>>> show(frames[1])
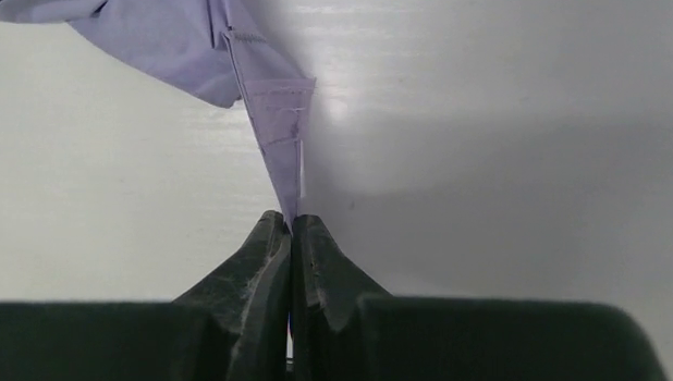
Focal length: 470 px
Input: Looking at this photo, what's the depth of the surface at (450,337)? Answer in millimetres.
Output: 34 millimeters
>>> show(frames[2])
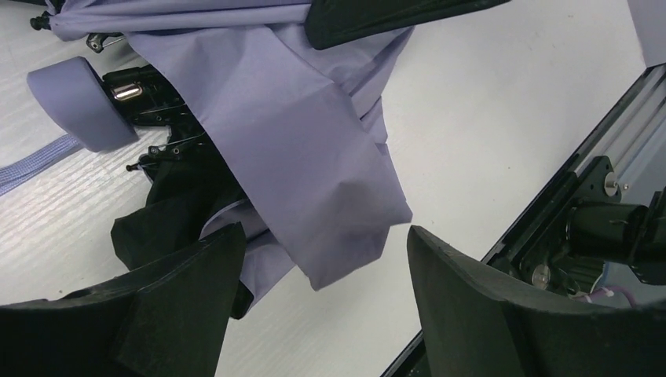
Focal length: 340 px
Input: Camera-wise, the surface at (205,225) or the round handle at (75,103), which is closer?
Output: the round handle at (75,103)
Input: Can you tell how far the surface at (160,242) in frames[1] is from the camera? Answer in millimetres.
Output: 180 millimeters
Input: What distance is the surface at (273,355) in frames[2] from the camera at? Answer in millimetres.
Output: 240 millimeters
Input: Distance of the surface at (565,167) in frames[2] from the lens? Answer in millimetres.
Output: 386 millimeters
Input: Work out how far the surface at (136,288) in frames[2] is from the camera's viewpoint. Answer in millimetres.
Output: 77 millimeters
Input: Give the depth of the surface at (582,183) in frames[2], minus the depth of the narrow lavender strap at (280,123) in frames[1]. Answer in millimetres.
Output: 247 millimeters
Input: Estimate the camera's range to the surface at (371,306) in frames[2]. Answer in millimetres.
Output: 276 millimeters
